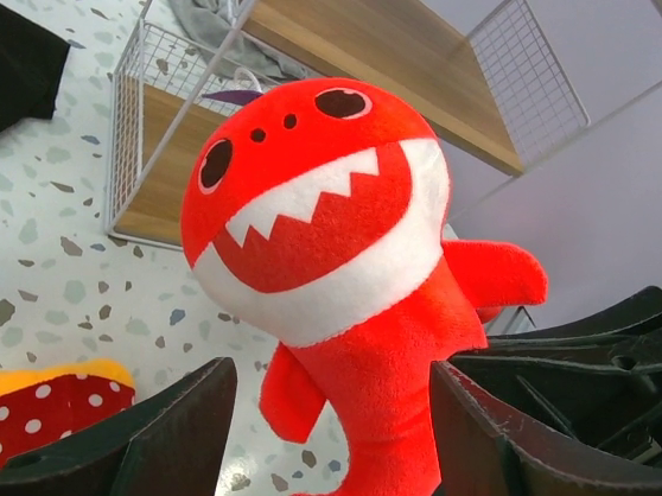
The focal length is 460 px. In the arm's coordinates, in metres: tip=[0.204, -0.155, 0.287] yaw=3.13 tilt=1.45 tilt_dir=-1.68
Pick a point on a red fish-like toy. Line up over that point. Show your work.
Red fish-like toy: pixel (316, 207)
Going straight down, the gripper lands at: (98, 485)
Gap right in the image ≈ -0.017 m (measured in the arm's xy plane; from this camera angle, the point appears right of the landing spot)
Gap up in the image ≈ 0.051 m
Image right, in the arm's axes = (cos(yaw), sin(yaw)) = (cos(3.13), sin(3.13)) = (-1.000, 0.012)
Image up, in the arm's axes = (-sin(yaw), cos(yaw)) = (-0.012, -1.000)
Move = gap right × image right + gap up × image up = -0.017 × (-1.000, 0.012) + 0.051 × (-0.012, -1.000) = (0.016, -0.051) m
Target = tip + move = (0.204, -0.155) + (0.016, -0.051) = (0.220, -0.206) m
Distance to move = √(0.016² + (-0.051)²) = 0.053 m
Already lined up (within 0.02 m)? 0.053 ≥ 0.02, so no
